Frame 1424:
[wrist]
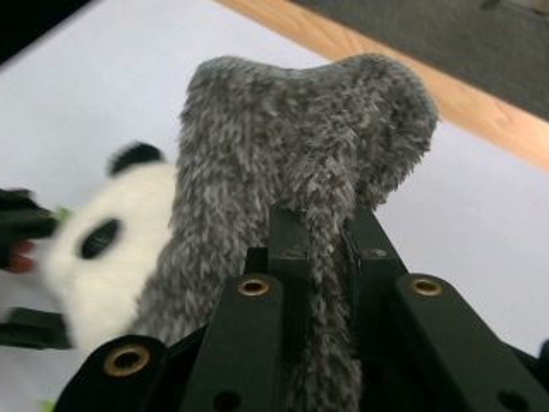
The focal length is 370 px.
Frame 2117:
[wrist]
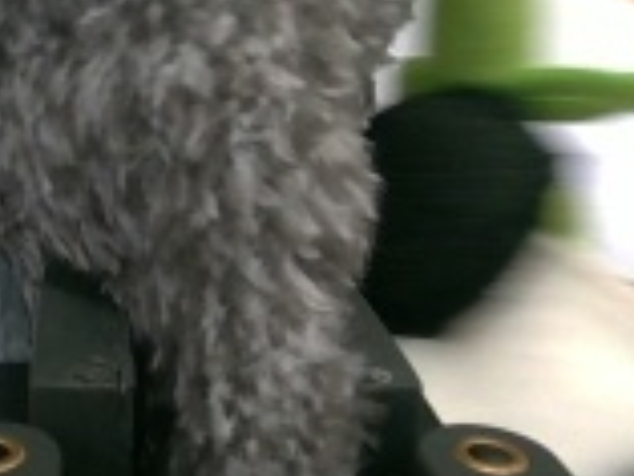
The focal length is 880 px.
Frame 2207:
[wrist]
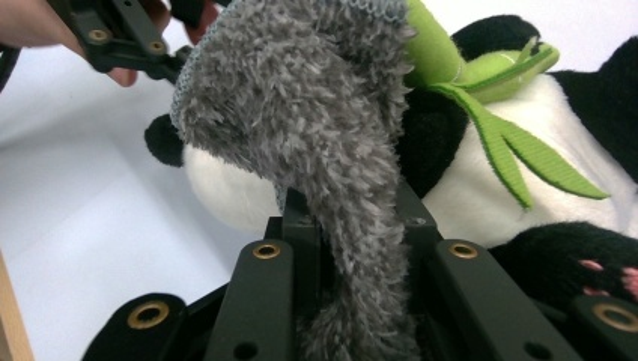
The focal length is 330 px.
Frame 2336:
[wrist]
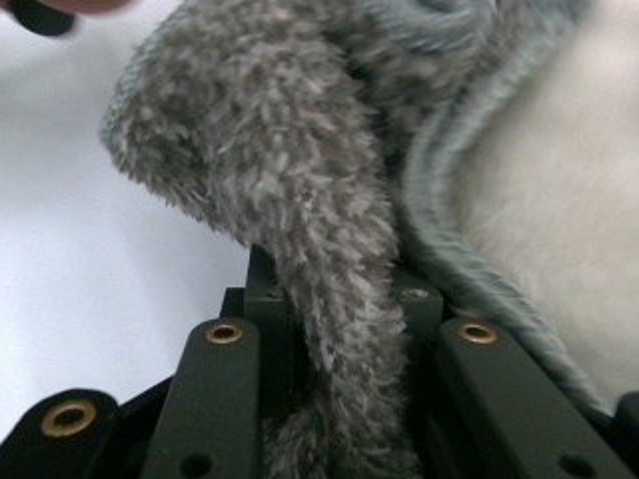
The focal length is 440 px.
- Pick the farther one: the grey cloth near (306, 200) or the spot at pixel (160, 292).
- the spot at pixel (160, 292)
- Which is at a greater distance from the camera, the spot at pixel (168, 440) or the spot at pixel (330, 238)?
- the spot at pixel (330, 238)
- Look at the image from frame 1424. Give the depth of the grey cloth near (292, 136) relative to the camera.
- about 4.1 inches
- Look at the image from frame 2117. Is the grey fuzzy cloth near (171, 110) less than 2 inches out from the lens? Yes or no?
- no
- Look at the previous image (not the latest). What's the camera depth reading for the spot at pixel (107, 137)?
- about 11.1 inches
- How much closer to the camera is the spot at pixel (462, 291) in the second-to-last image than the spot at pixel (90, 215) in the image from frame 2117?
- 1.0 inches
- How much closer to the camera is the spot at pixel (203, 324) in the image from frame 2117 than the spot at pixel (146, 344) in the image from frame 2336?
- 3.2 inches
